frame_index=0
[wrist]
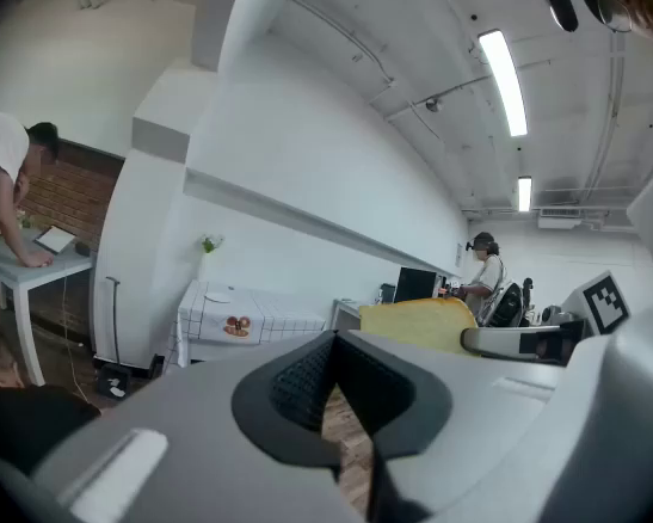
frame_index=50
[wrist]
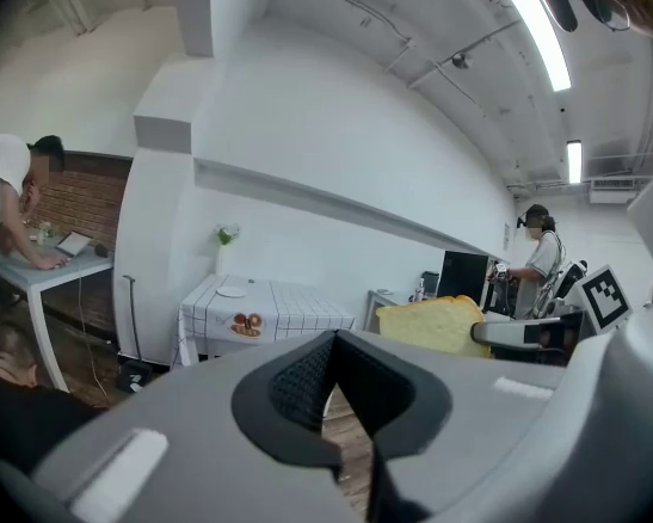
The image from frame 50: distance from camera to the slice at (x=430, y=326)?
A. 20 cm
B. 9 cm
A
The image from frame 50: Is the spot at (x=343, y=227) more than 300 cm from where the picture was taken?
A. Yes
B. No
B
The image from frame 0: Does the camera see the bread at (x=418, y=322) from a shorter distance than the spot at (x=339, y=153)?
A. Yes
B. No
A
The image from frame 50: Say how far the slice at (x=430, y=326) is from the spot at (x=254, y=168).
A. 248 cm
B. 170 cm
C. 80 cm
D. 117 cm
D
